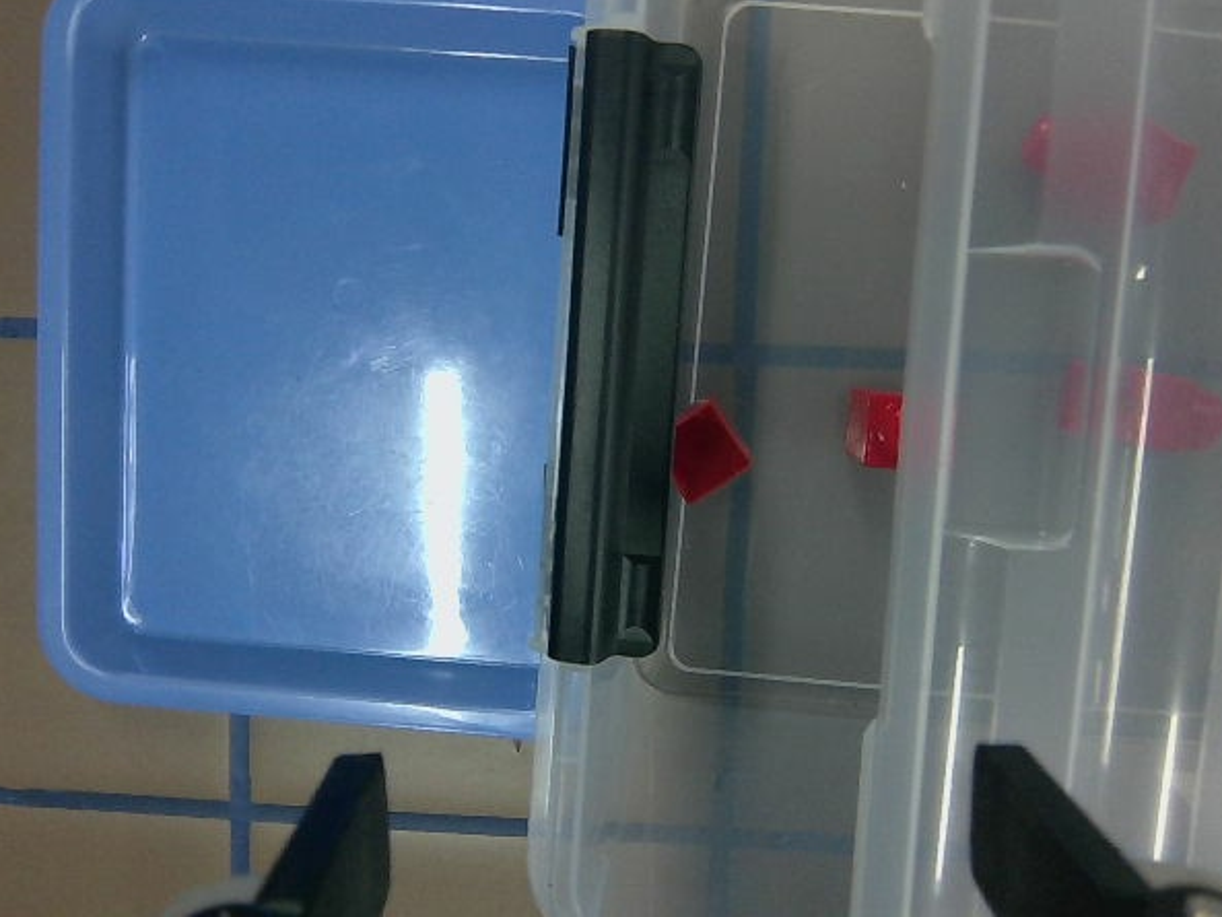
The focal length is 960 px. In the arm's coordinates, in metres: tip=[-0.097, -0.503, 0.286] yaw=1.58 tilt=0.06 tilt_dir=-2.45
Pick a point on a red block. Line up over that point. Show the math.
Red block: at (874, 411)
Going straight down, the gripper lands at: (659, 592)
Offset right in the picture ~ 0.091 m
Offset up in the picture ~ 0.045 m
Picture right, in the arm's axes = (cos(yaw), sin(yaw)) = (cos(1.58), sin(1.58)) = (-0.009, 1.000)
Picture up, in the arm's axes = (-sin(yaw), cos(yaw)) = (-1.000, -0.009)
Move = offset right * picture right + offset up * picture up = 0.091 * (-0.009, 1.000) + 0.045 * (-1.000, -0.009) = (-0.046, 0.091) m
New position = tip + move = (-0.097, -0.503) + (-0.046, 0.091) = (-0.143, -0.412) m
Length of the move = sqrt((-0.046)**2 + 0.091**2) = 0.102 m
Lined up to begin with (within 0.02 m)? 0.102 >= 0.02, so no
